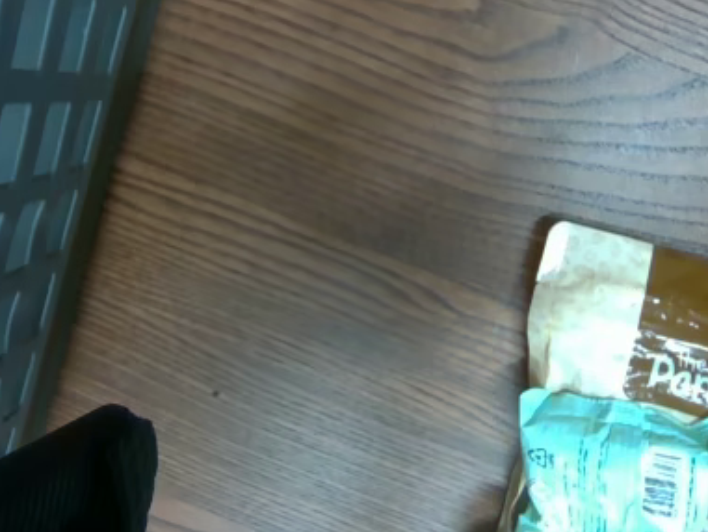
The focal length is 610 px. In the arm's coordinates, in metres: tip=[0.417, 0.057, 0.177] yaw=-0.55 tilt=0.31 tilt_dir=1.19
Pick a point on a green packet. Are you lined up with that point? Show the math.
Green packet: at (621, 462)
Going straight down, the gripper lands at: (455, 242)
Gap right in the image ~ 0.067 m
Gap up in the image ~ -0.077 m
Image right, in the arm's axes = (cos(yaw), sin(yaw)) = (cos(-0.55), sin(-0.55)) = (0.853, -0.523)
Image up, in the arm's axes = (-sin(yaw), cos(yaw)) = (0.523, 0.853)
Move = gap right * image right + gap up * image up = 0.067 * (0.853, -0.523) + (-0.077) * (0.523, 0.853) = (0.017, -0.101) m
New position = tip + move = (0.417, 0.057) + (0.017, -0.101) = (0.434, -0.044) m
Distance to move = sqrt(0.017**2 + (-0.101)**2) = 0.102 m
Lined up (within 0.02 m)? 0.102 >= 0.02, so no
